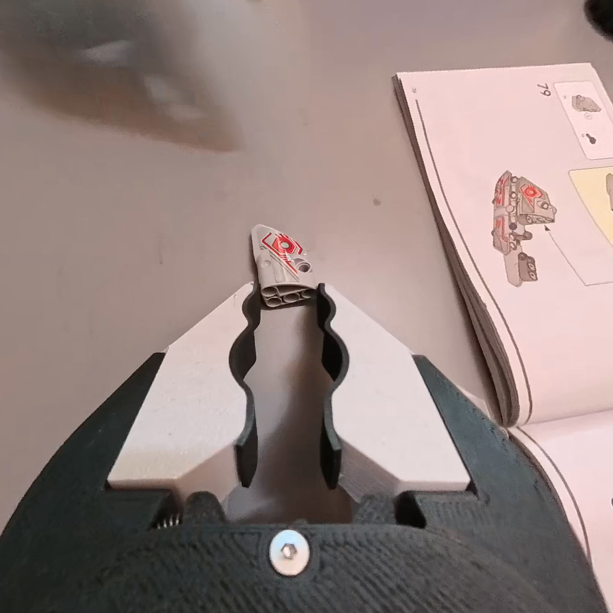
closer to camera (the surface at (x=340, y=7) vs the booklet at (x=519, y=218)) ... The booklet at (x=519, y=218).
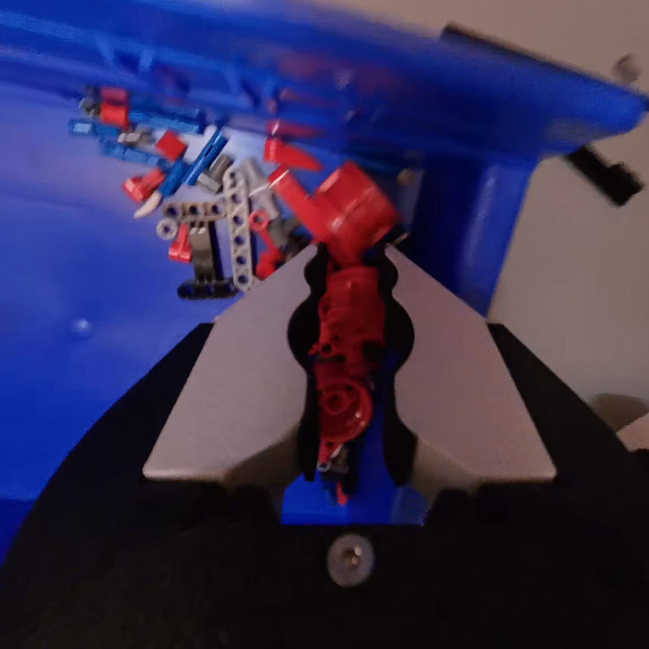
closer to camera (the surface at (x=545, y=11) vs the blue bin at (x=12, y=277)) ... The surface at (x=545, y=11).
